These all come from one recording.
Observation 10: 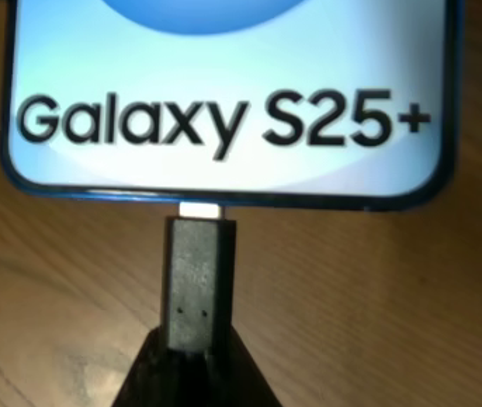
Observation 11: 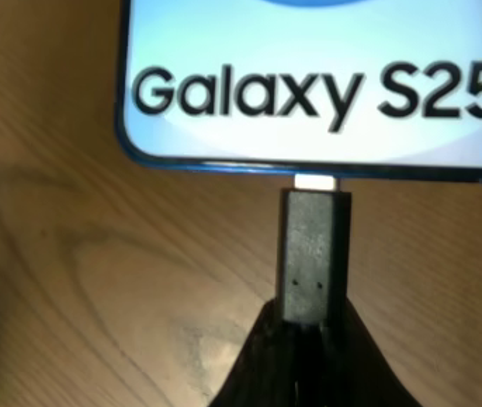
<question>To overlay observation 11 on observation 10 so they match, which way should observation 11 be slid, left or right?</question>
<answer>Left</answer>
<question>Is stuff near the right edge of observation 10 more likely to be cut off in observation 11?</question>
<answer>Yes</answer>
